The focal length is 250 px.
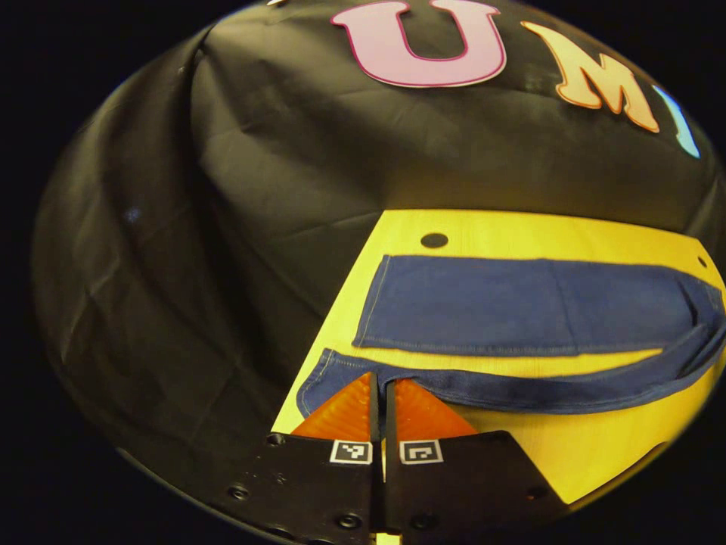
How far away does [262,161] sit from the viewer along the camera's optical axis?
28.4 cm

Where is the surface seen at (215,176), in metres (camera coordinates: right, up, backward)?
(-0.245, 0.175, -0.312)

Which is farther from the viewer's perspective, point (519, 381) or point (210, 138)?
point (210, 138)

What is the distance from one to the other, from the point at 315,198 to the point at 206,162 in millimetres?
208

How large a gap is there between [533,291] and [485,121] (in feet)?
0.637

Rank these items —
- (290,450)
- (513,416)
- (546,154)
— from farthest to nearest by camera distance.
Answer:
(546,154) → (513,416) → (290,450)

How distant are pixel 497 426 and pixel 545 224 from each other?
0.898 feet

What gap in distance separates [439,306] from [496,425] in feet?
0.402

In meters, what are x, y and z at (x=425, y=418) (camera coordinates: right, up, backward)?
(0.024, -0.069, -0.082)

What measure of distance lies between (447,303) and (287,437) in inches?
6.92

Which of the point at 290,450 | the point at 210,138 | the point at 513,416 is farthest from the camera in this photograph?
the point at 210,138

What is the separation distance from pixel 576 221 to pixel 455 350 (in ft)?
0.891

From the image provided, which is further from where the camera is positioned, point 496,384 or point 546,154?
point 546,154

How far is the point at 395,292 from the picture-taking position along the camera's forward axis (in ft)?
0.759

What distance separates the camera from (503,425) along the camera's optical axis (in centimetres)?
10.5

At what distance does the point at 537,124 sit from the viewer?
14.7 cm

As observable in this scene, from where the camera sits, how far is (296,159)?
0.906ft

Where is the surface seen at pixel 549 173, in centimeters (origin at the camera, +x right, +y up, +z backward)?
(20.9, 13.2, -19.3)

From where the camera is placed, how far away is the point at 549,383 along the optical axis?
0.110 metres

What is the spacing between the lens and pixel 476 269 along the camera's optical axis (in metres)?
0.222

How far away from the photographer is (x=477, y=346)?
160 mm

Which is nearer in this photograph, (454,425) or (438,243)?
(454,425)

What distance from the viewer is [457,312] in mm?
192
